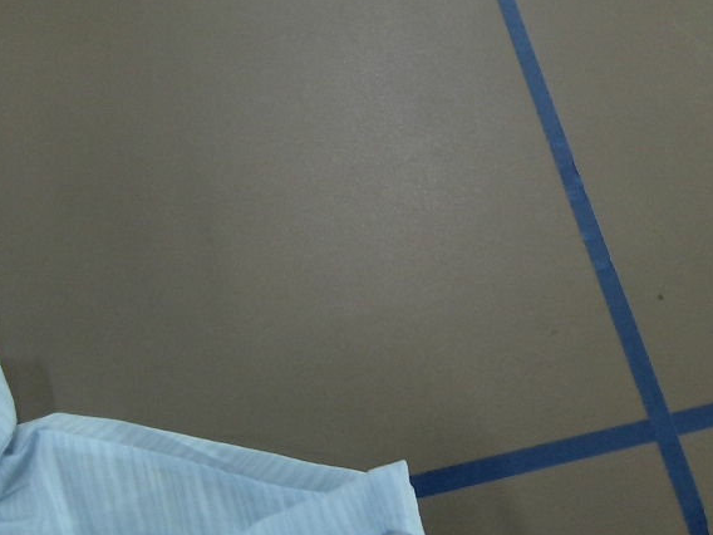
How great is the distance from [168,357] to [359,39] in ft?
0.66

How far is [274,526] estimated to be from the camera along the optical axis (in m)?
0.23

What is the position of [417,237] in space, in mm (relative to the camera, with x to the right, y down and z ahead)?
(30, -15, 290)

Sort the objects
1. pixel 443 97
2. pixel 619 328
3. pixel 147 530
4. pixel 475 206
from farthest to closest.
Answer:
pixel 443 97 > pixel 475 206 > pixel 619 328 > pixel 147 530

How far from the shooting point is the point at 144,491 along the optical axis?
0.25 metres

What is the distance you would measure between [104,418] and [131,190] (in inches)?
4.53

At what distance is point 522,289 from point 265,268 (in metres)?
0.13

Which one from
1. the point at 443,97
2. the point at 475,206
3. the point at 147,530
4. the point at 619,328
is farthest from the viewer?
the point at 443,97

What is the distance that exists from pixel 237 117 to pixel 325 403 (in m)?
0.16

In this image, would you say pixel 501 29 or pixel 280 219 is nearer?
pixel 280 219

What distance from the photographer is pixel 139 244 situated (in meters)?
0.29

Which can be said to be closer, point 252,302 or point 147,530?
point 147,530

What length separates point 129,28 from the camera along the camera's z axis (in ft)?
1.09

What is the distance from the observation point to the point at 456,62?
1.063 feet

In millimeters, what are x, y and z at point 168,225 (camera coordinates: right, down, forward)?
(-95, -21, 294)

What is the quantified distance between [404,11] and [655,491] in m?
0.28

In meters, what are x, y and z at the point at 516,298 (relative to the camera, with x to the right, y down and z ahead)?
(0.077, 0.015, 0.279)

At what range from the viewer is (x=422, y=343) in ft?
0.90

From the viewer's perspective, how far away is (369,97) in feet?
1.04

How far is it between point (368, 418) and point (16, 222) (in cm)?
20.3

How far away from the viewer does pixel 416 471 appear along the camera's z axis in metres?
0.25

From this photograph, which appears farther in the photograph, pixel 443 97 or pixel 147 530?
pixel 443 97

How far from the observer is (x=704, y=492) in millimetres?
250
